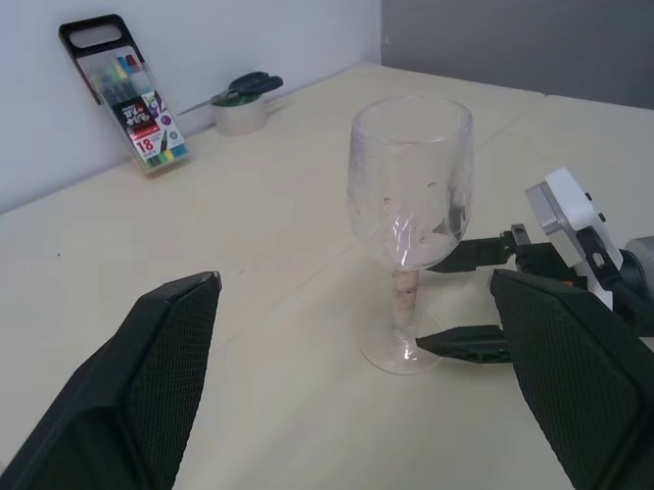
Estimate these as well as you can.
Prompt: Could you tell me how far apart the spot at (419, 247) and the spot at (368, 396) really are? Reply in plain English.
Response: A string stretched from the spot at (419, 247) to the spot at (368, 396) would measure 0.114 m.

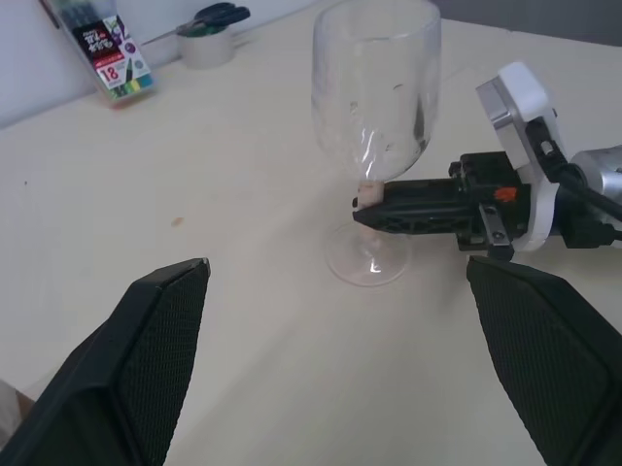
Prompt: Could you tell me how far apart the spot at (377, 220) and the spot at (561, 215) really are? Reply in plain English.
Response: A string stretched from the spot at (377, 220) to the spot at (561, 215) would measure 0.109 m.

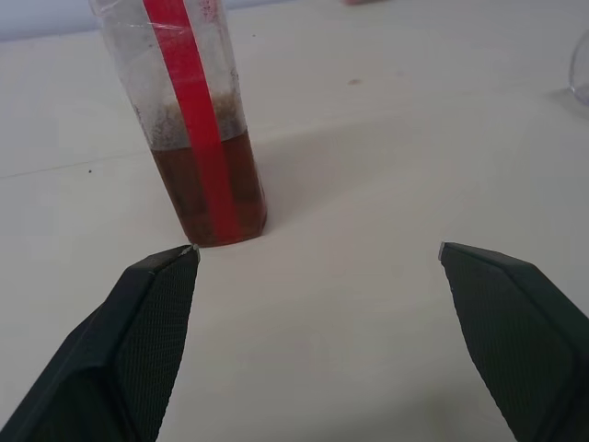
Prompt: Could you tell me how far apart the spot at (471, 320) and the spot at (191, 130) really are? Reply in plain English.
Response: A string stretched from the spot at (471, 320) to the spot at (191, 130) would measure 0.129 m.

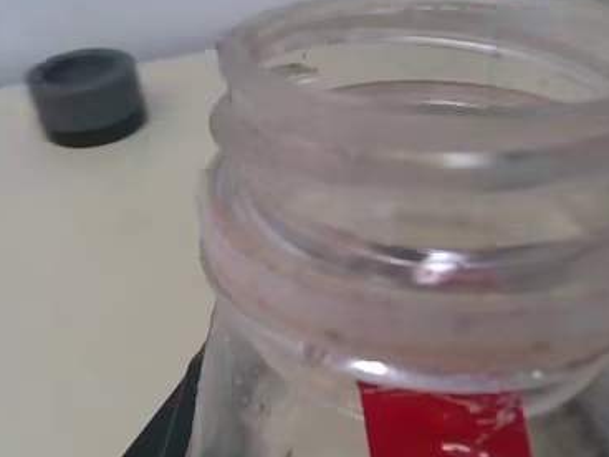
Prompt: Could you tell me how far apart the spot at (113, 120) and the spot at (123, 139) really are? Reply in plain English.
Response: A string stretched from the spot at (113, 120) to the spot at (123, 139) would measure 0.013 m.

